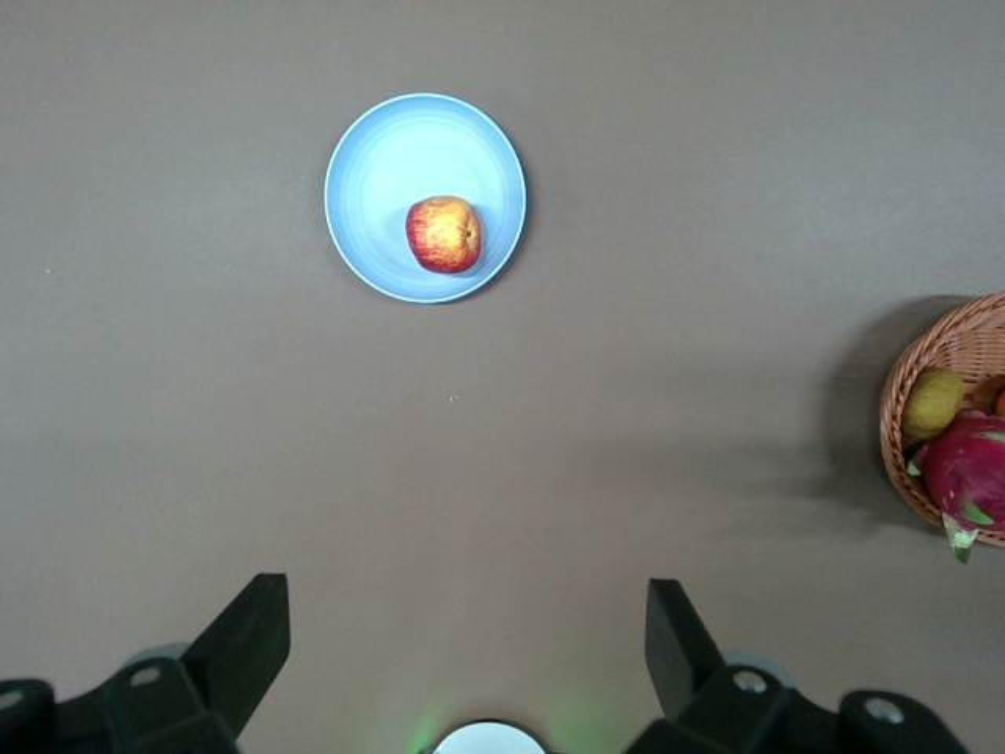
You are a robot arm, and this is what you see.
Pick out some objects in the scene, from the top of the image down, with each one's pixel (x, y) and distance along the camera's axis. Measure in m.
- blue plate: [404, 150]; 0.606 m
- red yellow apple: [443, 233]; 0.554 m
- wicker basket: [969, 340]; 0.588 m
- yellow green fruit: [935, 398]; 0.567 m
- pink dragon fruit: [961, 468]; 0.535 m

